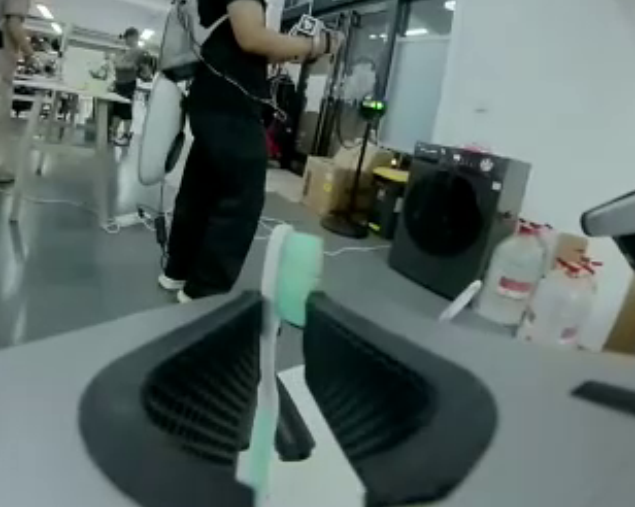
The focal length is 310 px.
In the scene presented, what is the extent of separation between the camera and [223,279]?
3.684 ft

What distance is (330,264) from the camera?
1987mm

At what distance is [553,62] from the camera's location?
1.66 metres

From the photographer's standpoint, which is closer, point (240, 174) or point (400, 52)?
point (240, 174)

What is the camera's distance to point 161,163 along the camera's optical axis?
3.271 ft

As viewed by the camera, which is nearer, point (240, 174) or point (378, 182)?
point (240, 174)

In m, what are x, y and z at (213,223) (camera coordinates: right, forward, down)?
(-0.360, 1.052, -0.093)

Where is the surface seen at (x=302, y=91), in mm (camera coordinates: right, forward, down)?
(-191, 4069, -2320)

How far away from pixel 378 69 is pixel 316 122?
1.13m

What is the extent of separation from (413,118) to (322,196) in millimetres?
1376

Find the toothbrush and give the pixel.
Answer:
[293, 275]

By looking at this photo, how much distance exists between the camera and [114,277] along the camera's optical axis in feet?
3.99

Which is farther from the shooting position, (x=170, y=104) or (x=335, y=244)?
(x=335, y=244)

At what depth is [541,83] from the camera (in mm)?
1774

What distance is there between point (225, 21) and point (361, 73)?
2903 millimetres

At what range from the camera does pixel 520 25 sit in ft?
5.66

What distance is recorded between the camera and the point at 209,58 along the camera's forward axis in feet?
2.80

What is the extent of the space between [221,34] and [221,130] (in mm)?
348
